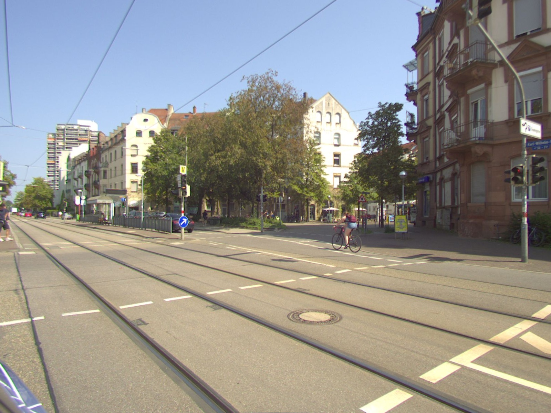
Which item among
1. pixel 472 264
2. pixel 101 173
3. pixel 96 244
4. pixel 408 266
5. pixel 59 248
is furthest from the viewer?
pixel 101 173

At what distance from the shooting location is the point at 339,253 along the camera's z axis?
13242 millimetres

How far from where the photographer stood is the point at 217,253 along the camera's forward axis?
12619 millimetres

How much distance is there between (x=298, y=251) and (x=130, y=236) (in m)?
13.0

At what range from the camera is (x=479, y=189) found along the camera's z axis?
57.1ft

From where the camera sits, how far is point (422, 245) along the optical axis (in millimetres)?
15525

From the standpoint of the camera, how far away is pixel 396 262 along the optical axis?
1068 centimetres

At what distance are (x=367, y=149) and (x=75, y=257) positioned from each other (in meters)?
24.7

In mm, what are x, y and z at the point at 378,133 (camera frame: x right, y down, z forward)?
(9229, -6373, 30633)

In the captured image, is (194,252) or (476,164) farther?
(476,164)

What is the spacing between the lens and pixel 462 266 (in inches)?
389

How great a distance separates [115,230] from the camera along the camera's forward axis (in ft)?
88.3

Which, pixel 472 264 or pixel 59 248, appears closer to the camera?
pixel 472 264

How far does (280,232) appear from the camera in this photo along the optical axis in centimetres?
2712

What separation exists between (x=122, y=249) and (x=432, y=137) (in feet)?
80.2

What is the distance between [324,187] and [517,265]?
37114 millimetres

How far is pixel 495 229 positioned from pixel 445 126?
11.1 meters

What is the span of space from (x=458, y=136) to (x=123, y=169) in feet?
206

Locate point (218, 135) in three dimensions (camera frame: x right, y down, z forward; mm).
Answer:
(-4822, -5846, 29283)

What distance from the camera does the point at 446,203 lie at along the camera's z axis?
24637 millimetres

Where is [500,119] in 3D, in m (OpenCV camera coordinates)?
(10.62, -4.01, 16.10)

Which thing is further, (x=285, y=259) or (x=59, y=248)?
(x=59, y=248)

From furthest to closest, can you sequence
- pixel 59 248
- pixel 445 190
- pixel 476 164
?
pixel 445 190 > pixel 476 164 > pixel 59 248
